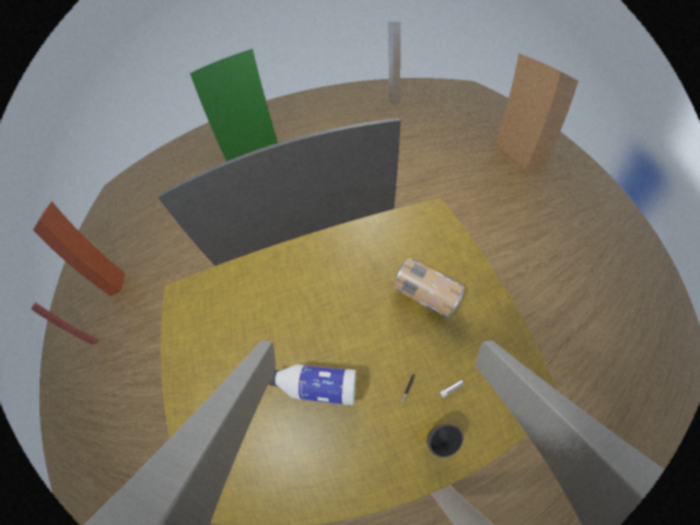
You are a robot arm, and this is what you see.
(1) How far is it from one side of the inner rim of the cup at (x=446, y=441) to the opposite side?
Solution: ~0.05 metres
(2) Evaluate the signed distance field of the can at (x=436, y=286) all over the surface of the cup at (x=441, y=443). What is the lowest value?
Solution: ~0.18 metres
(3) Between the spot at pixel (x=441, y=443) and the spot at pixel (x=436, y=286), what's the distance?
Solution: ~0.27 metres
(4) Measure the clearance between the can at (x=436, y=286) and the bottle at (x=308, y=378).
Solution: ~0.16 metres
